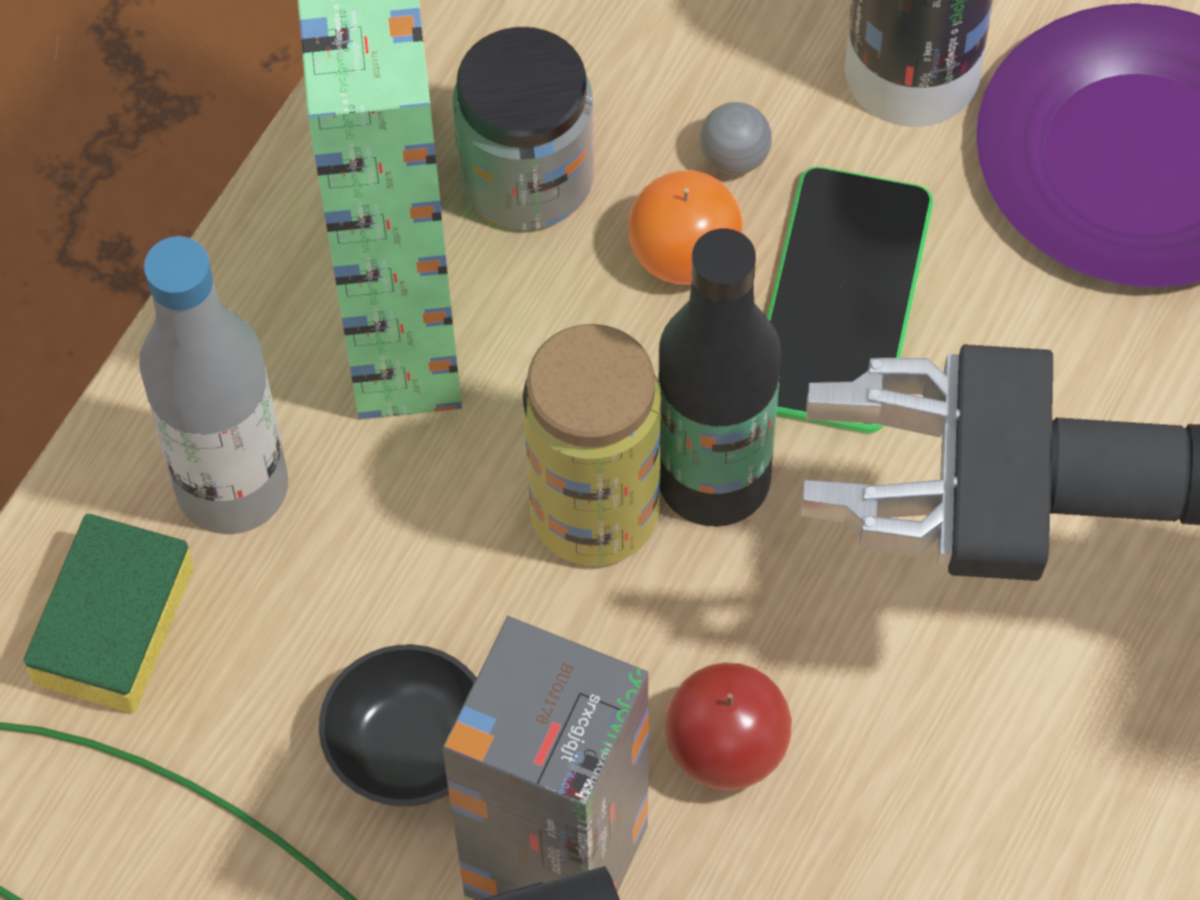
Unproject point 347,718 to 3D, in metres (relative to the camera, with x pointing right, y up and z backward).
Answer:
(-0.127, -0.136, -1.685)

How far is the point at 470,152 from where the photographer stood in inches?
69.70

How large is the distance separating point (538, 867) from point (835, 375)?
35.0 centimetres

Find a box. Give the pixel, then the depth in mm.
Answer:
(381, 201), 1577 mm

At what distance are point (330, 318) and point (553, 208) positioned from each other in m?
0.134

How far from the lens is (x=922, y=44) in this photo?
1.778 meters

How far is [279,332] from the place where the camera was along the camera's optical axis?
179.8 cm

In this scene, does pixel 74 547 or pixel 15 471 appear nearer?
pixel 74 547

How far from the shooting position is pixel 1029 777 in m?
1.678

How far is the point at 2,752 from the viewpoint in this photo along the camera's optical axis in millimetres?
1691

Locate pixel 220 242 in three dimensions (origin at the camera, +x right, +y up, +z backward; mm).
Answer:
(-207, 113, -1823)

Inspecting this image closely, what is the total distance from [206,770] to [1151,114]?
63.4cm

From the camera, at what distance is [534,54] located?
175.8cm

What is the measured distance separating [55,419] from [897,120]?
96.0 cm

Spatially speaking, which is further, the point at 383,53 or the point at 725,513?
the point at 725,513

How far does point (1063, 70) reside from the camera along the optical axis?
1.856 m

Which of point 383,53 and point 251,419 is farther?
point 251,419

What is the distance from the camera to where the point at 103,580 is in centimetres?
169.9

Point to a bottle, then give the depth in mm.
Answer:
[718, 388], 1612 mm
